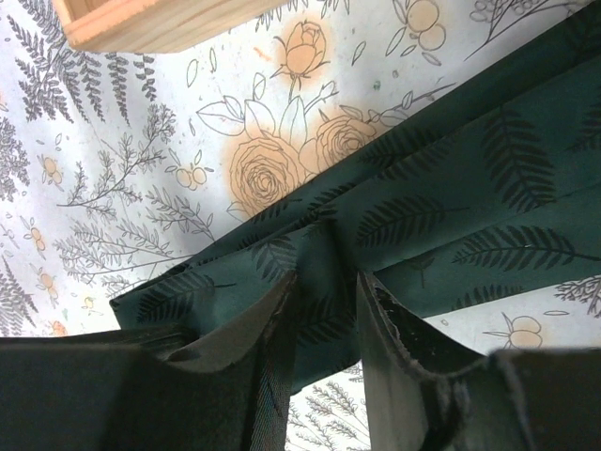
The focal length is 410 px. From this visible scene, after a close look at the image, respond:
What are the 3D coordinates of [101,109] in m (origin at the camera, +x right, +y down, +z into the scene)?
(-0.101, -0.059, 0.215)

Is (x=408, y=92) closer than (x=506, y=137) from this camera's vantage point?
No

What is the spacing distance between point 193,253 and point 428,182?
132 millimetres

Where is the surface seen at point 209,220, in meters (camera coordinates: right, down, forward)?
(-0.044, -0.003, 0.204)

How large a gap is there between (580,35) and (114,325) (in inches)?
11.46

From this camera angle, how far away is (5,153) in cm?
27.1

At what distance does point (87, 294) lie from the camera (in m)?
0.281

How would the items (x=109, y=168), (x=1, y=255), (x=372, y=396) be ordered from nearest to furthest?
(x=372, y=396) → (x=109, y=168) → (x=1, y=255)

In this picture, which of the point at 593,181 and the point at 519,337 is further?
the point at 519,337

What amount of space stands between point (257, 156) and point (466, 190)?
89 mm

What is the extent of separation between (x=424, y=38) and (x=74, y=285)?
0.880ft

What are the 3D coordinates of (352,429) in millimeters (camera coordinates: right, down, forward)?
(27, 105, 205)

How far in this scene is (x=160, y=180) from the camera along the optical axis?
0.694 ft

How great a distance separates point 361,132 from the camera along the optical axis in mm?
152

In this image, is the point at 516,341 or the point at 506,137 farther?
the point at 516,341

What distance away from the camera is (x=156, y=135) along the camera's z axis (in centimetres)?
20.2

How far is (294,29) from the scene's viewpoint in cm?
15.1

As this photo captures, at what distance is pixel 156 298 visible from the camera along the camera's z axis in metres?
0.168

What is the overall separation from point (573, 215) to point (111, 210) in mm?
226

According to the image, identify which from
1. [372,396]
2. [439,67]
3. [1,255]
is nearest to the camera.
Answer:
[372,396]

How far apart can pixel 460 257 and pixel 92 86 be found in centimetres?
19.5

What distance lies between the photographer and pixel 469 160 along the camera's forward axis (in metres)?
0.125

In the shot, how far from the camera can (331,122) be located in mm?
156
